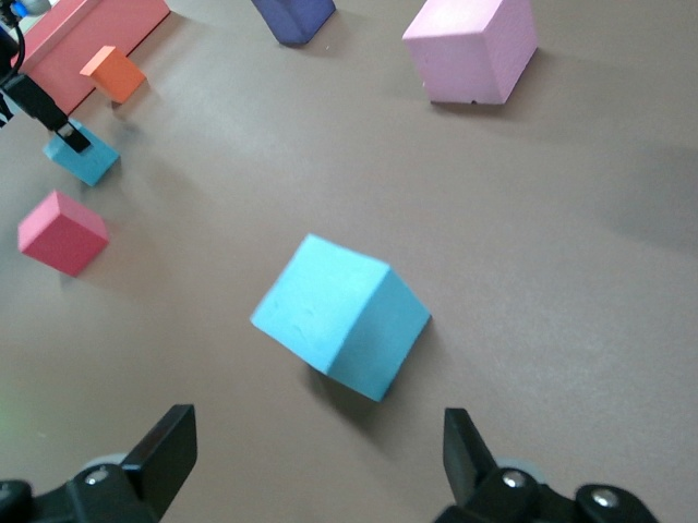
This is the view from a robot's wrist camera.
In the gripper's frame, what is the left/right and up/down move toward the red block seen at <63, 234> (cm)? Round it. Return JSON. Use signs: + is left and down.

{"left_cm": 30, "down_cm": -6}

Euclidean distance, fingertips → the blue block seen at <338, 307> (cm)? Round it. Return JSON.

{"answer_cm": 5}

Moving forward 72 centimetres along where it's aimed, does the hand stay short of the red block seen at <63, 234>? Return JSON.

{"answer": false}

